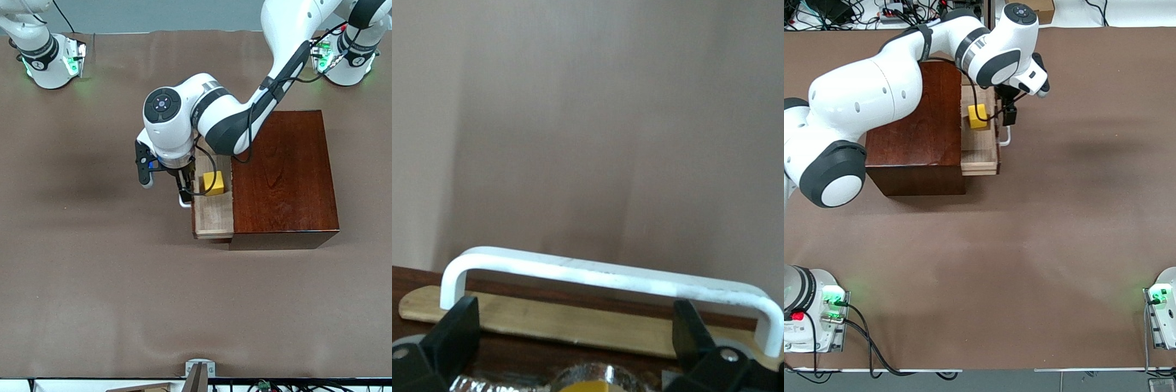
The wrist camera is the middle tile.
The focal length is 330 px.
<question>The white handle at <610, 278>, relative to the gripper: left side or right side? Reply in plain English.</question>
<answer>To line up with the white handle at <610, 278>, the gripper must shift right.</answer>
